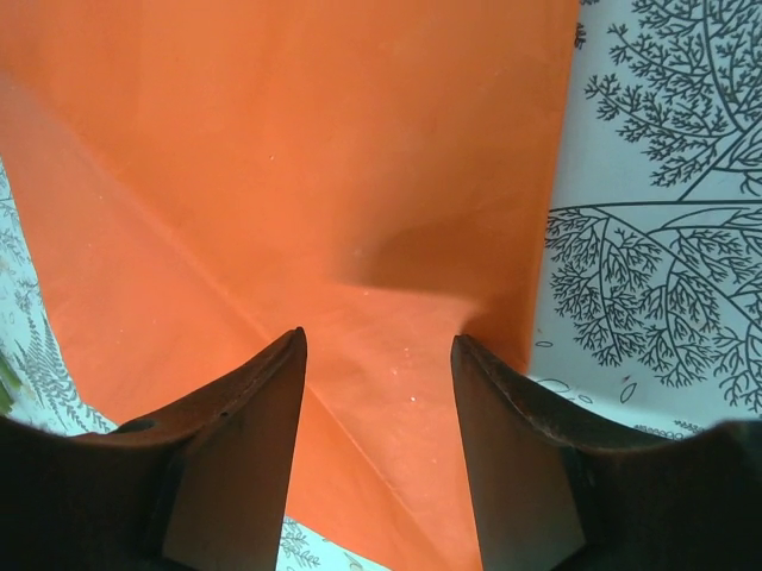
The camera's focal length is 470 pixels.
Along the approach axis, how far is the paper @ (298, 143) ahead of the jaws, in millimetres? 51 mm.
Please check if the fingers are aligned to the paper @ (298, 143) within 23 mm. Reply YES or NO. NO.
